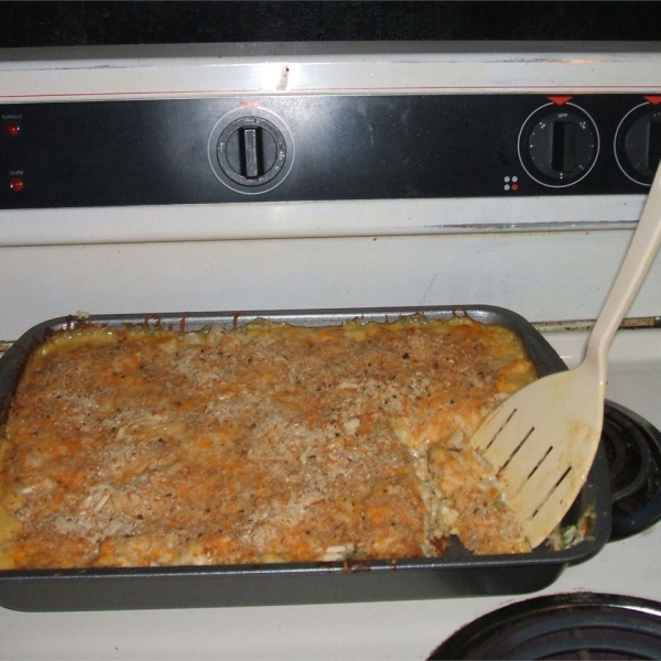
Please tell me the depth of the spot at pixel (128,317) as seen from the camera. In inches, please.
~35.7 inches
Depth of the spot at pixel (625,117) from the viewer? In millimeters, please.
~847 millimeters
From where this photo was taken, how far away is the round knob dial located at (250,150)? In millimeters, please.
~841 millimeters
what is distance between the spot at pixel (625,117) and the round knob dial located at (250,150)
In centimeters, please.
~27.8 centimeters
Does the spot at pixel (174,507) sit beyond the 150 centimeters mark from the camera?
No
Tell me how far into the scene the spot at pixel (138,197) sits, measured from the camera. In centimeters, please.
~85.3 centimeters
